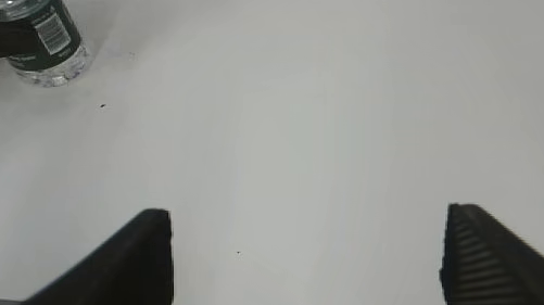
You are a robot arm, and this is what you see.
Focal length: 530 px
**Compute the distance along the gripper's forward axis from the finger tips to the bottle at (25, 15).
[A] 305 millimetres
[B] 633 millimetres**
[A]

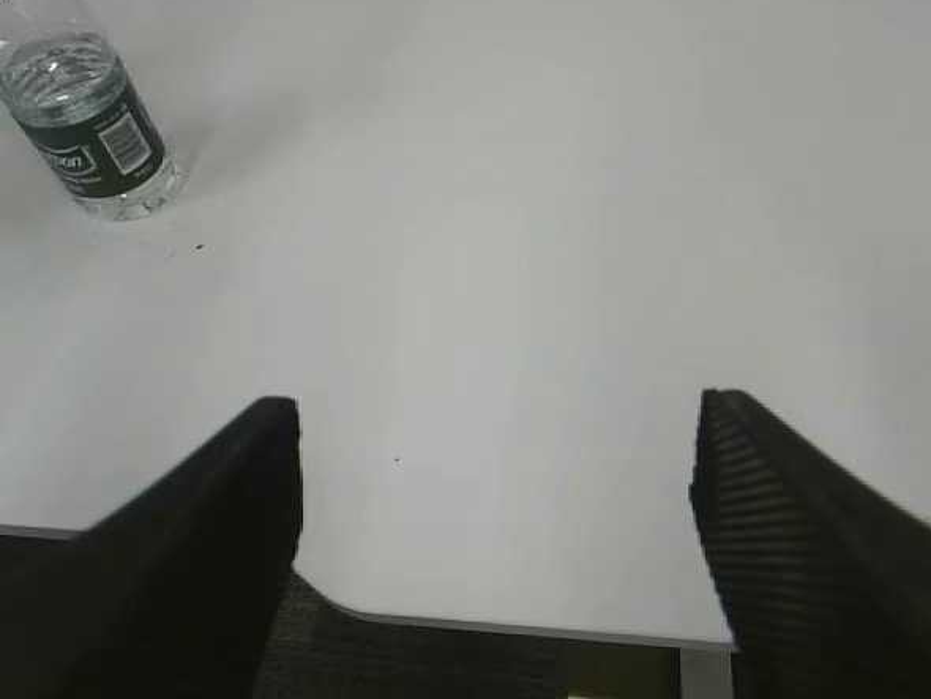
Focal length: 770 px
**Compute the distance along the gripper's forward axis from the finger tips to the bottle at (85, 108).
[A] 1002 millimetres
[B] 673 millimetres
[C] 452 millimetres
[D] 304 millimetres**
[D]

